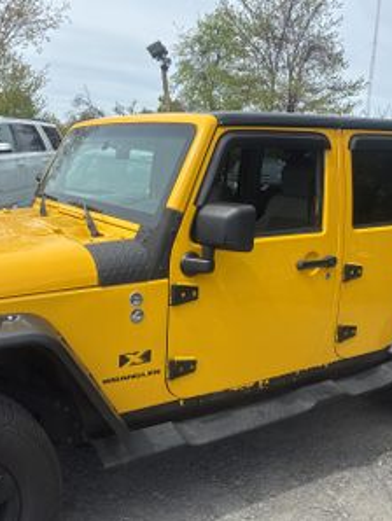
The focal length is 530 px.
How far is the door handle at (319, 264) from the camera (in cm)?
255.1
